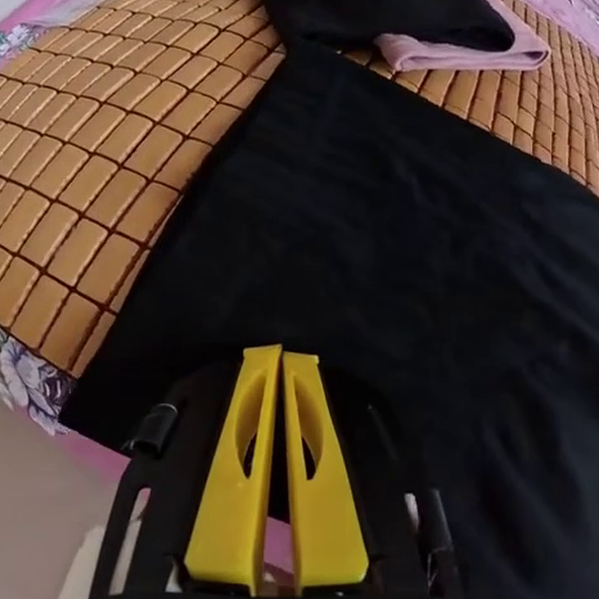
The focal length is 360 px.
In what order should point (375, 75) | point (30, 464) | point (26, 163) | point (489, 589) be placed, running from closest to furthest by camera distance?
point (489, 589) → point (26, 163) → point (375, 75) → point (30, 464)

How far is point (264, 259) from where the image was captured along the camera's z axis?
181 mm

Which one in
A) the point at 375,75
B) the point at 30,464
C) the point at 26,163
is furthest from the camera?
the point at 30,464

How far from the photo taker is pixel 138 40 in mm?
235

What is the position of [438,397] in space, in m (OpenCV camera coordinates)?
(0.073, 0.049, 0.175)

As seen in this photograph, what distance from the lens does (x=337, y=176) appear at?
20.5 centimetres

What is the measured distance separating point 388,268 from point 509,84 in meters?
0.29

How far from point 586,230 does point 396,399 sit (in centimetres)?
21.8

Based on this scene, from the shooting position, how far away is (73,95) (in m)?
0.21

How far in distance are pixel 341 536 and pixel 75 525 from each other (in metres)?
0.75

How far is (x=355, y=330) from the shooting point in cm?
17.9

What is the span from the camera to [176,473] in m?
0.07

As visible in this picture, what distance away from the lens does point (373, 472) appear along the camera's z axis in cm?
7.5

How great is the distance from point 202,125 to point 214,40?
0.10 metres

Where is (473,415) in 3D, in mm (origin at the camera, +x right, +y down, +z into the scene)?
(94, 60, 174)

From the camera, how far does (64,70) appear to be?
0.707ft

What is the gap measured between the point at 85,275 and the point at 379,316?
0.15 metres

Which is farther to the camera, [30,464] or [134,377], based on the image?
[30,464]

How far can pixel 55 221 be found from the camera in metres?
0.18

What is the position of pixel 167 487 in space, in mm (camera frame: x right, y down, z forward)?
(-28, 40, 68)

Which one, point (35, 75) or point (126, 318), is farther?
point (35, 75)

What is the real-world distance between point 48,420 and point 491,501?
0.25m

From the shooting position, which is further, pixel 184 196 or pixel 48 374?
pixel 184 196
